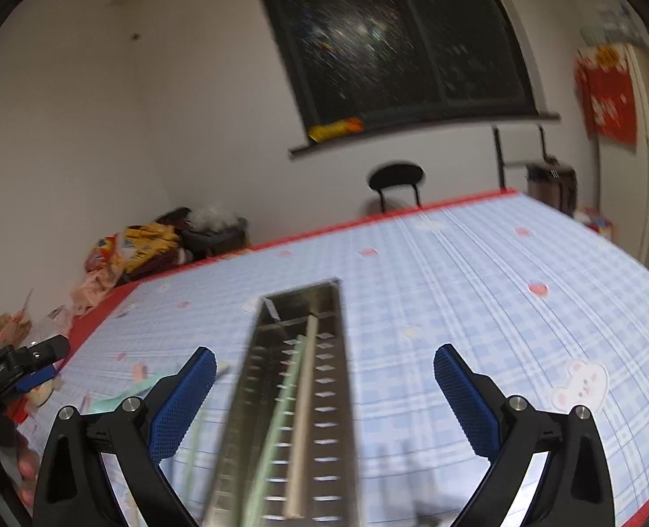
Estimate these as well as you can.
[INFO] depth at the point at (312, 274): 43 cm
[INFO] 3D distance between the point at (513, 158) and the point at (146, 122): 204 cm
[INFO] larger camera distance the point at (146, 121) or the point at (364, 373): The point at (146, 121)
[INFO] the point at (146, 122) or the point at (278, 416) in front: The point at (278, 416)
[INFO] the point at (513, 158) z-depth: 111 cm
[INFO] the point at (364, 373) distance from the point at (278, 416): 8 cm
